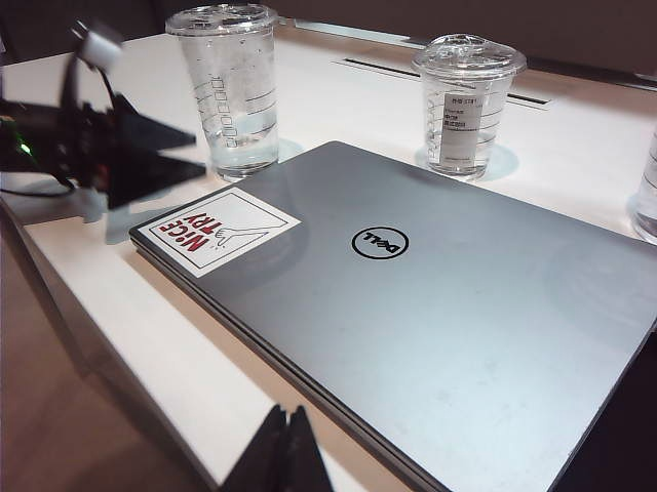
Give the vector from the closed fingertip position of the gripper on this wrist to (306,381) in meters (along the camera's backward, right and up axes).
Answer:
(-0.144, -0.005, -0.033)

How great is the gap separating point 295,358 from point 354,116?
0.409m

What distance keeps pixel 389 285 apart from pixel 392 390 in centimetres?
7.7

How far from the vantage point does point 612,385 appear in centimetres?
22.2

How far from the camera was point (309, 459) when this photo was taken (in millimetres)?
82

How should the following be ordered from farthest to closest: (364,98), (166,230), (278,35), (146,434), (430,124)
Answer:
(146,434)
(278,35)
(364,98)
(430,124)
(166,230)

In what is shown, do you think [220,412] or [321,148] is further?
[321,148]

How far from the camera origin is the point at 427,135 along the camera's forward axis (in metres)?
0.436

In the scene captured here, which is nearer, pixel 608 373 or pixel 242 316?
pixel 608 373

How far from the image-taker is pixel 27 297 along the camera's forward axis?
1447mm

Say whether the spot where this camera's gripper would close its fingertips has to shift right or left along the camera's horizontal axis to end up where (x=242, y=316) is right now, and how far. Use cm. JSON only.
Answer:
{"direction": "left", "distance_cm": 4.5}

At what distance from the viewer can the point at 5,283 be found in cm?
151.2

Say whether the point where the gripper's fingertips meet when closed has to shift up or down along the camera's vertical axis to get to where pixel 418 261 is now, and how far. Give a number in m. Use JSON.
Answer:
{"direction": "up", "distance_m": 0.026}

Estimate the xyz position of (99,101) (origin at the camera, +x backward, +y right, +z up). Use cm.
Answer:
(-66.7, -33.4, 20.3)

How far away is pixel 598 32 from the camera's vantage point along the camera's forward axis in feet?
2.035

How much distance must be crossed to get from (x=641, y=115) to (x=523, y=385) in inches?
18.98

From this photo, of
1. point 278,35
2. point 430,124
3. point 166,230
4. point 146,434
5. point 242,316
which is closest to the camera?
point 242,316

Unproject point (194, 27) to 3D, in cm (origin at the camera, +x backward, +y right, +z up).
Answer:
(-36.3, -10.8, 16.8)

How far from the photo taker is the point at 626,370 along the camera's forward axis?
9.07 inches

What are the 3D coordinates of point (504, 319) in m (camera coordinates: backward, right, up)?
(-0.261, 0.095, -0.042)

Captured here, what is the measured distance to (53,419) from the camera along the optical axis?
1.100 meters

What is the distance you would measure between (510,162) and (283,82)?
1.289ft

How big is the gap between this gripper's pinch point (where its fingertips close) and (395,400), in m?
0.137

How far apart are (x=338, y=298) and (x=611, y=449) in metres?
0.155

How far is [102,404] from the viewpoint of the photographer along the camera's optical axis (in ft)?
3.703

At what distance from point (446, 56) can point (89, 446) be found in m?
1.089

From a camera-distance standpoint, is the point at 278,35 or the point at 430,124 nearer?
the point at 430,124
